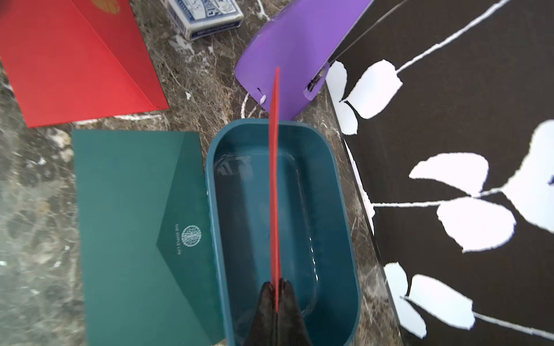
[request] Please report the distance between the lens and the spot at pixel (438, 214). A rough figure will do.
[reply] 31 centimeters, roughly.
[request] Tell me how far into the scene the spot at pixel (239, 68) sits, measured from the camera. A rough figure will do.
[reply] The camera is 26 centimeters from the spot at pixel (239, 68).
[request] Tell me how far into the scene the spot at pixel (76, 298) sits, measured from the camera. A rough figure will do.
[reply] Estimated at 16 centimeters.
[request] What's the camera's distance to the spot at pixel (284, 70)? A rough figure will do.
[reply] The camera is 23 centimeters from the spot at pixel (284, 70).
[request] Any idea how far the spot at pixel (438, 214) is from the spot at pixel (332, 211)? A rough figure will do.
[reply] 19 centimeters or so.
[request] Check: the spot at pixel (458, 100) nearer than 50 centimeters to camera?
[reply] yes
